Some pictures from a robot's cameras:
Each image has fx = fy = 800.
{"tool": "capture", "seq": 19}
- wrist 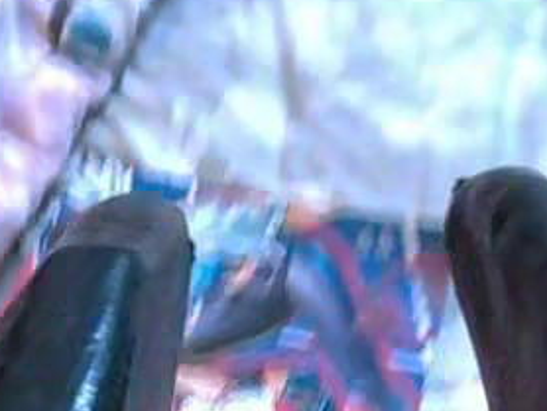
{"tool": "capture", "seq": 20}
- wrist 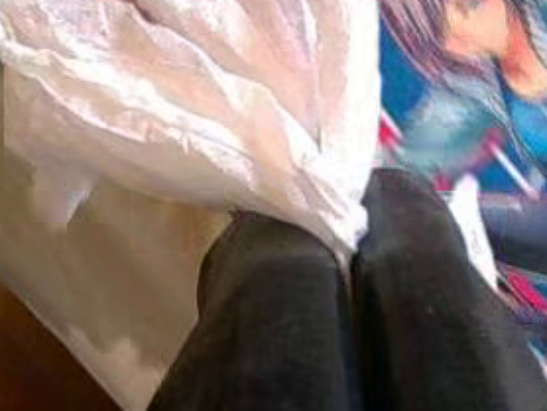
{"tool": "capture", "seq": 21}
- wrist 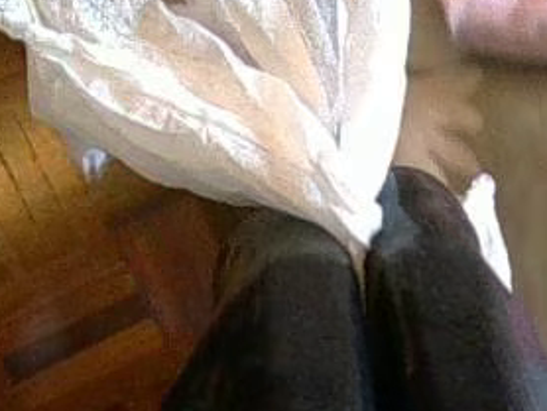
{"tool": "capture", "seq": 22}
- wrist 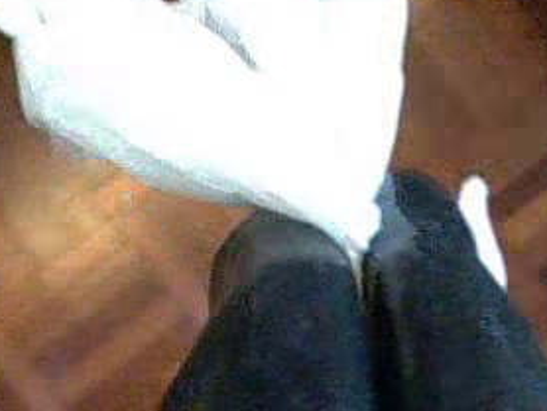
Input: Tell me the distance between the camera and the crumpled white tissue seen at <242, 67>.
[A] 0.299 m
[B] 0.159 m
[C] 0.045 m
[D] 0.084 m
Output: [D]
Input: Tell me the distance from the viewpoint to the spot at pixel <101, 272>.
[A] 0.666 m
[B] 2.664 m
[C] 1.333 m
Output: [A]
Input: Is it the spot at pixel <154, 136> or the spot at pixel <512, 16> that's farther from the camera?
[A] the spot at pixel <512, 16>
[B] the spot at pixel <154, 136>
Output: [A]
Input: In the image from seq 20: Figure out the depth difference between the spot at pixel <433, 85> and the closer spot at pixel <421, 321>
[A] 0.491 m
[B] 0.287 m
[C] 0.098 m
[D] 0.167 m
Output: [D]
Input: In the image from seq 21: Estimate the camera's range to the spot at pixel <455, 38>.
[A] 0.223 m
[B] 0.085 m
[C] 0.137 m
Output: [A]
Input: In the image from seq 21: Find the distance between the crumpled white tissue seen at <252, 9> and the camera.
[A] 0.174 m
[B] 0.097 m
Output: [B]
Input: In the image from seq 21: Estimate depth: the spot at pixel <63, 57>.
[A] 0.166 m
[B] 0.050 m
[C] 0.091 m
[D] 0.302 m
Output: [C]
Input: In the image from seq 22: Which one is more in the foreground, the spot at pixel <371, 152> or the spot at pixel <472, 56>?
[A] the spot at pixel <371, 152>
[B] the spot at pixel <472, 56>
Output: [A]
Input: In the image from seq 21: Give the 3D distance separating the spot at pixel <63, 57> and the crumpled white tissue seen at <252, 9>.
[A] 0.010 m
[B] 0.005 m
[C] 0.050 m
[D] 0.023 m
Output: [D]
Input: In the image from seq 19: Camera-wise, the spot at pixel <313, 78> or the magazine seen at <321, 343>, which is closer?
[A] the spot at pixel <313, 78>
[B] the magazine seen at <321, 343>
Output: [B]
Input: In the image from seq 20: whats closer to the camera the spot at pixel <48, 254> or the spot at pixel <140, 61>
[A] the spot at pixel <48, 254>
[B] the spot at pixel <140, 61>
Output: [B]
